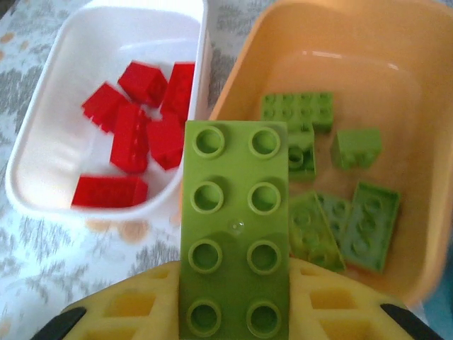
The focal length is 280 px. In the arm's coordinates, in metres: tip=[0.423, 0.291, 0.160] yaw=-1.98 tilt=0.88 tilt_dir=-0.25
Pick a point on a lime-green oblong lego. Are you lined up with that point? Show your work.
Lime-green oblong lego: pixel (233, 227)
Where the gripper would land if lowered vertically: (232, 275)
Error right in the picture ≈ 0.003 m
Error up in the picture ≈ 0.012 m
Picture right, in the arm's axes = (cos(yaw), sin(yaw)) = (cos(-1.98), sin(-1.98)) = (-0.398, -0.917)
Picture up, in the arm's axes = (-sin(yaw), cos(yaw)) = (0.917, -0.398)
Move = error right × picture right + error up × picture up = 0.003 × (-0.398, -0.917) + 0.012 × (0.917, -0.398) = (0.010, -0.008) m
Target = tip + move = (0.423, 0.291) + (0.010, -0.008) = (0.433, 0.283) m
Distance to move = √(0.010² + (-0.008)²) = 0.013 m
Lined up (within 0.02 m)? 0.013 < 0.02, so yes
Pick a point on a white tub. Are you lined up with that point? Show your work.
White tub: pixel (28, 170)
Where the gripper would land if lowered vertically: (232, 275)
Error right in the picture ≈ -0.198 m
Error up in the picture ≈ 0.097 m
Picture right, in the arm's axes = (cos(yaw), sin(yaw)) = (cos(-1.98), sin(-1.98)) = (-0.398, -0.917)
Picture up, in the arm's axes = (-sin(yaw), cos(yaw)) = (0.917, -0.398)
Move = error right × picture right + error up × picture up = -0.198 × (-0.398, -0.917) + 0.097 × (0.917, -0.398) = (0.168, 0.143) m
Target = tip + move = (0.423, 0.291) + (0.168, 0.143) = (0.591, 0.434) m
Distance to move = √(0.168² + 0.143²) = 0.221 m
Lined up (within 0.02 m)? 0.221 ≥ 0.02, so no
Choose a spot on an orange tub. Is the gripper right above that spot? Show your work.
Orange tub: pixel (297, 28)
Where the gripper would land if lowered vertically: (232, 275)
Error right in the picture ≈ 0.050 m
Error up in the picture ≈ 0.226 m
Picture right, in the arm's axes = (cos(yaw), sin(yaw)) = (cos(-1.98), sin(-1.98)) = (-0.398, -0.917)
Picture up, in the arm's axes = (-sin(yaw), cos(yaw)) = (0.917, -0.398)
Move = error right × picture right + error up × picture up = 0.050 × (-0.398, -0.917) + 0.226 × (0.917, -0.398) = (0.187, -0.136) m
Target = tip + move = (0.423, 0.291) + (0.187, -0.136) = (0.610, 0.155) m
Distance to move = √(0.187² + (-0.136)²) = 0.231 m
Lined up (within 0.02 m)? 0.231 ≥ 0.02, so no
